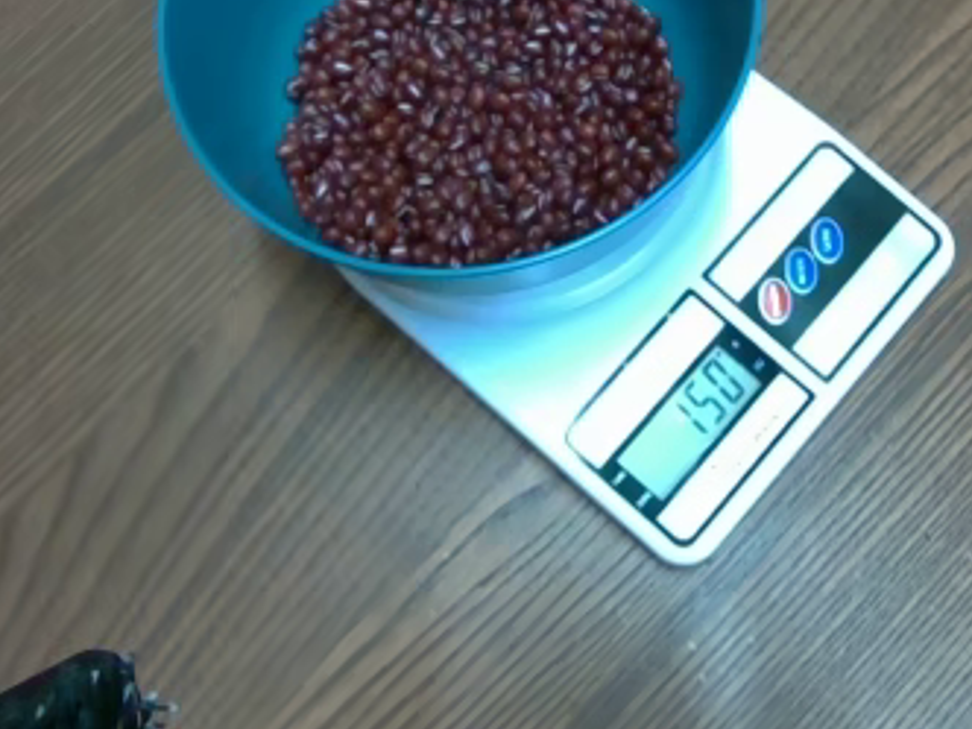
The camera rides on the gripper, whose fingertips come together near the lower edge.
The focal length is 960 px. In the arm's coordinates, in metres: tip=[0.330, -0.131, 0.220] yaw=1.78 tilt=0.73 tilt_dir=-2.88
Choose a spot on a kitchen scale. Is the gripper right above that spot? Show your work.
Kitchen scale: at (853, 226)
Spot straight below the gripper: (631, 661)
Error right in the image ≈ 0.077 m
Error up in the image ≈ 0.144 m
Image right, in the arm's axes = (cos(yaw), sin(yaw)) = (cos(1.78), sin(1.78)) = (-0.208, 0.978)
Image up, in the arm's axes = (-sin(yaw), cos(yaw)) = (-0.978, -0.208)
Move = error right × image right + error up × image up = 0.077 × (-0.208, 0.978) + 0.144 × (-0.978, -0.208) = (-0.157, 0.045) m
New position = tip + move = (0.330, -0.131) + (-0.157, 0.045) = (0.173, -0.086) m
Distance to move = √((-0.157)² + 0.045²) = 0.163 m
Lined up (within 0.02 m)? 0.163 ≥ 0.02, so no
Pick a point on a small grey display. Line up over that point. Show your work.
Small grey display: at (698, 399)
Spot straight below the gripper: (631, 661)
Error right in the image ≈ 0.022 m
Error up in the image ≈ 0.083 m
Image right, in the arm's axes = (cos(yaw), sin(yaw)) = (cos(1.78), sin(1.78)) = (-0.208, 0.978)
Image up, in the arm's axes = (-sin(yaw), cos(yaw)) = (-0.978, -0.208)
Move = error right × image right + error up × image up = 0.022 × (-0.208, 0.978) + 0.083 × (-0.978, -0.208) = (-0.086, 0.004) m
New position = tip + move = (0.330, -0.131) + (-0.086, 0.004) = (0.244, -0.127) m
Distance to move = √((-0.086)² + 0.004²) = 0.086 m
Lined up to begin with (within 0.02 m)? 0.086 ≥ 0.02, so no
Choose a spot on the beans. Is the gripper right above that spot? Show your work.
Beans: at (481, 83)
Spot straight below the gripper: (631, 661)
Error right in the image ≈ -0.048 m
Error up in the image ≈ 0.180 m
Image right, in the arm's axes = (cos(yaw), sin(yaw)) = (cos(1.78), sin(1.78)) = (-0.208, 0.978)
Image up, in the arm's axes = (-sin(yaw), cos(yaw)) = (-0.978, -0.208)
Move = error right × image right + error up × image up = -0.048 × (-0.208, 0.978) + 0.180 × (-0.978, -0.208) = (-0.166, -0.084) m
New position = tip + move = (0.330, -0.131) + (-0.166, -0.084) = (0.164, -0.215) m
Distance to move = √((-0.166)² + (-0.084)²) = 0.186 m
Lined up (within 0.02 m)? 0.186 ≥ 0.02, so no
